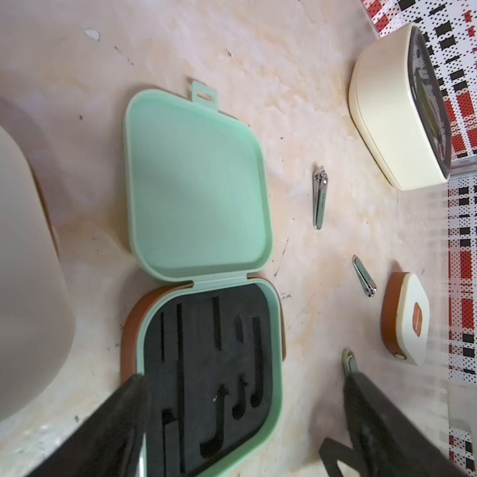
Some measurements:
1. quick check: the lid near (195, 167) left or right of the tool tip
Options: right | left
left
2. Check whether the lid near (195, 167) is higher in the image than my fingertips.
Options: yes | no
yes
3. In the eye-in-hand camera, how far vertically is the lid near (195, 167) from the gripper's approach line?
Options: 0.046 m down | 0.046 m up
0.046 m up
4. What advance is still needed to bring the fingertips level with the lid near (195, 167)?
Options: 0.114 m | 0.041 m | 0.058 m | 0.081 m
0.114 m
